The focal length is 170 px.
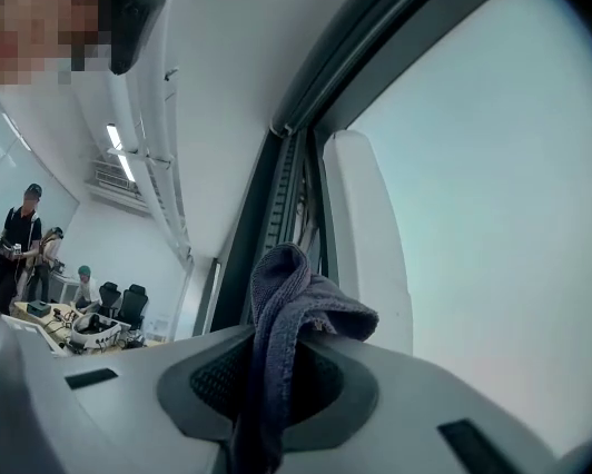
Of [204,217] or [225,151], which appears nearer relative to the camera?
[225,151]

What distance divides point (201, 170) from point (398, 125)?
59.8 centimetres

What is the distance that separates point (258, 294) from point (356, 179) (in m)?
0.222

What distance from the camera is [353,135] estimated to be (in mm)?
261

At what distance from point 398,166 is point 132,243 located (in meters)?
4.336

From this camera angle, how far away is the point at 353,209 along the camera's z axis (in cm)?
23.8

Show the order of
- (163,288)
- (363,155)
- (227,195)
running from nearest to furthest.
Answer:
1. (363,155)
2. (227,195)
3. (163,288)

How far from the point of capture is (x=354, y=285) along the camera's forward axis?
20.3 centimetres

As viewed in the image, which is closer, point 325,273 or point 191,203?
point 325,273

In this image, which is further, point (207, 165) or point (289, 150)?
point (207, 165)

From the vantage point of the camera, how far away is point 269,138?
0.283 metres

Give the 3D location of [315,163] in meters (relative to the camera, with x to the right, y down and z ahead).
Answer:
(0.033, -0.119, 0.262)

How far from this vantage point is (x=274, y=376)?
0.241 feet

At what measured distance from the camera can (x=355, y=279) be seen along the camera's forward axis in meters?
0.206

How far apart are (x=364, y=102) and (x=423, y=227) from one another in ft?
0.682

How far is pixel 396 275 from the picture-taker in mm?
175

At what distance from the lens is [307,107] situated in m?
0.210

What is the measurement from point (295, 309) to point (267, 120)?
42.9cm

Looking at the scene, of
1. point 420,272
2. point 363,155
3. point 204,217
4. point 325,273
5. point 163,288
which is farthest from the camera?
point 163,288

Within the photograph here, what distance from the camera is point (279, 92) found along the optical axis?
29.7 centimetres

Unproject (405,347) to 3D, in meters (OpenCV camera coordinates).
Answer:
(0.119, 0.114, 0.144)

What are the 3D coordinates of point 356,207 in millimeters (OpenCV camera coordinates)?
(87, -42, 236)

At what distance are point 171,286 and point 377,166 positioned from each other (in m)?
3.780
